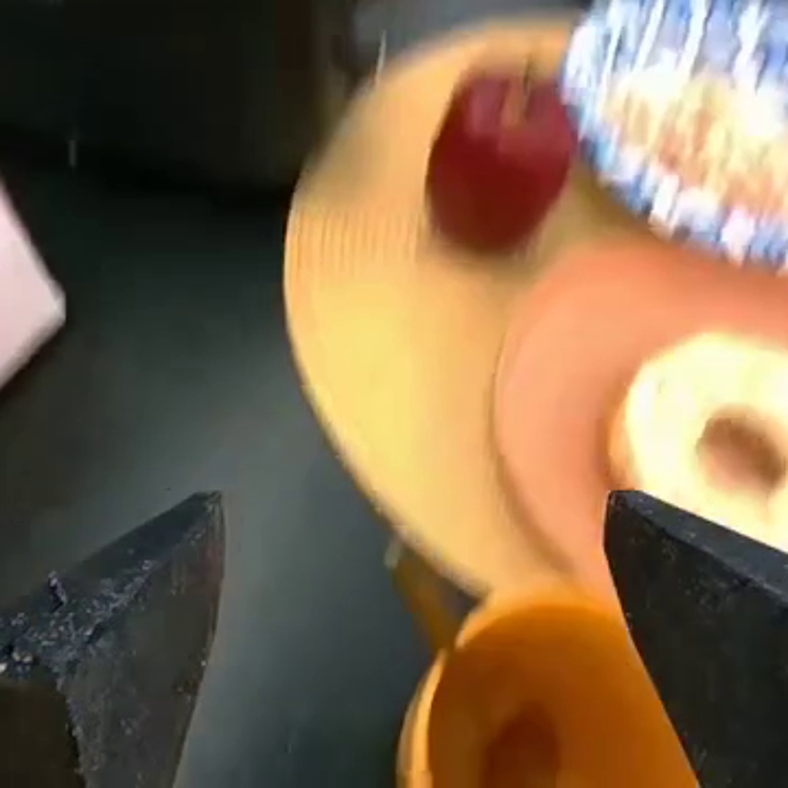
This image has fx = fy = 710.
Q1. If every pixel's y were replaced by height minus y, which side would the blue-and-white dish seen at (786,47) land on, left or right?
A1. Right

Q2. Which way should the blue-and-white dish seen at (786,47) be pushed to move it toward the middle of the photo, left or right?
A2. Left

